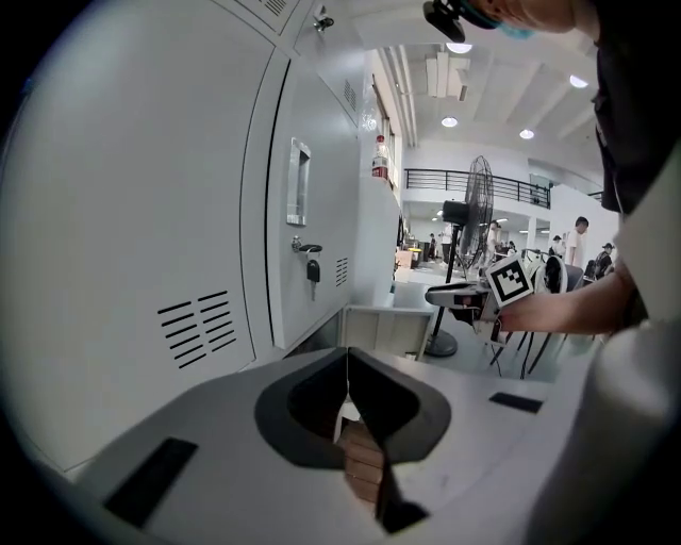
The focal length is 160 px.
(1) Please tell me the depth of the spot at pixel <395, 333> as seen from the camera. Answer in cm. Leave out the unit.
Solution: 44.1
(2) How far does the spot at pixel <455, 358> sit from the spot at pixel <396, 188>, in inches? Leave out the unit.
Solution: 196.4
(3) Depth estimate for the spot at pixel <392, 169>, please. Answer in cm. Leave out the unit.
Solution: 437.0
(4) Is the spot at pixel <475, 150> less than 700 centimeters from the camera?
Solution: yep
